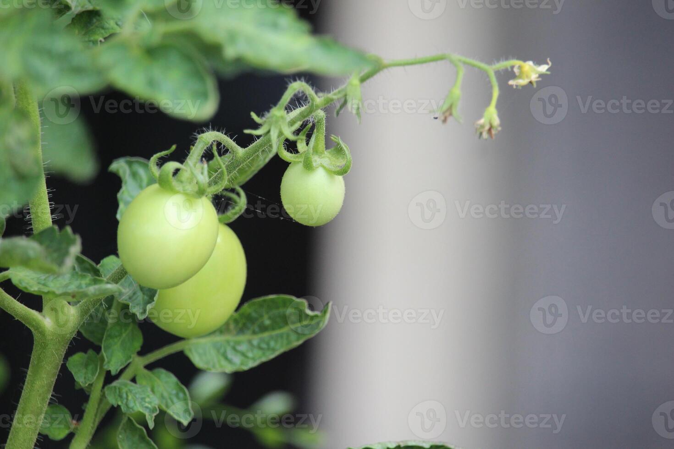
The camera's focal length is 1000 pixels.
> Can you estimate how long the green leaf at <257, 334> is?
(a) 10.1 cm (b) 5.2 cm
b
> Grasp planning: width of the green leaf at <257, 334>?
2.1 cm
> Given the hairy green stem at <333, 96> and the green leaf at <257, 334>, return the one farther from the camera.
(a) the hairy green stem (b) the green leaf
b
